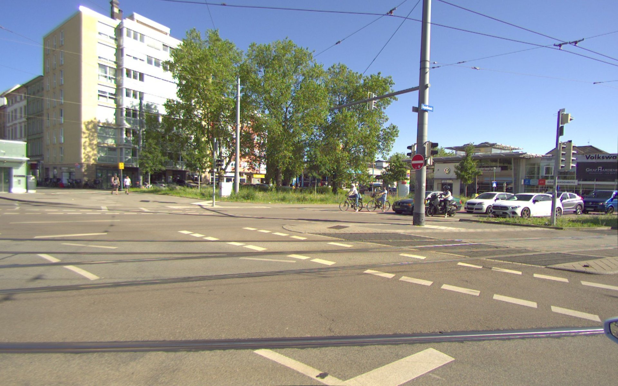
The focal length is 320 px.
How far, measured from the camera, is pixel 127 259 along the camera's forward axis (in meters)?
6.23

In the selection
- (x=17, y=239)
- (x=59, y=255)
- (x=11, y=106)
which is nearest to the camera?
(x=59, y=255)

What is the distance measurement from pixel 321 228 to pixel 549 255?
6.41 metres

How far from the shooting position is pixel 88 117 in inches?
1684

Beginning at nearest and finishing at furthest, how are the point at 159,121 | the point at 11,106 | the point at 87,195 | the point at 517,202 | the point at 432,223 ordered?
1. the point at 432,223
2. the point at 517,202
3. the point at 87,195
4. the point at 159,121
5. the point at 11,106

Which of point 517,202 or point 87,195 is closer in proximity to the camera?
point 517,202

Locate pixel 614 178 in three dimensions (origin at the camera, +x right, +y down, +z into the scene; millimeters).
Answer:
(43104, -2309, 45040)

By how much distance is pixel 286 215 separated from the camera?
16.1 m

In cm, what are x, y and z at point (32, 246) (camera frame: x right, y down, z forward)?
(-632, 110, 717)

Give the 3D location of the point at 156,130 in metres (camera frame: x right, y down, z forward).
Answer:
(-21.51, -8.70, 43.99)

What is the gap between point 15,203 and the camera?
18.6 metres

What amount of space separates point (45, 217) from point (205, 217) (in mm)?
5805

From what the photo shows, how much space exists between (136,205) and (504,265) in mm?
21221

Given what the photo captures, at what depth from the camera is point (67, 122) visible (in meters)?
44.7

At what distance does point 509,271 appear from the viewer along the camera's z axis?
6.16 meters

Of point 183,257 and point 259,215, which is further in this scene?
point 259,215

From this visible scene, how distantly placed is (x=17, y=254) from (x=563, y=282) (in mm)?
10533

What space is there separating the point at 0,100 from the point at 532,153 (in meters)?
112

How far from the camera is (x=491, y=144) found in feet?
200

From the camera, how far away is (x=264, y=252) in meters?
7.18

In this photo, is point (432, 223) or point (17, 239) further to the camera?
point (432, 223)

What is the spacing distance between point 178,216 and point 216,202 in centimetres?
1009

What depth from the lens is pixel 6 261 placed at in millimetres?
5880
